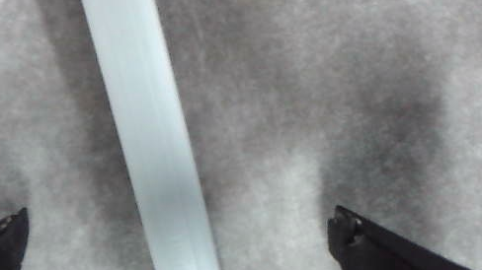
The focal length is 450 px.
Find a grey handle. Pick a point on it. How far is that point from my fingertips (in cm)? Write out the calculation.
Where the fingertips would meet: pixel (181, 223), depth ≈ 13.3 cm
Grey handle: pixel (145, 121), depth ≈ 12.2 cm
Ahead = object depth − fingertip depth = 12.2 − 13.3 = -1.1 cm
Right of the fingertips ≈ -1.0 cm
Down from the fingertips ≈ -3.0 cm
Straight-line distance = √(ahead² + right² + down²) = √((-1.1)² + (-1.0)² + (-3.0)²) = 3.3 cm
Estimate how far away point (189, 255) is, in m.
0.126
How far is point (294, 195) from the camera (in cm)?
13.9
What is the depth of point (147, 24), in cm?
12.1
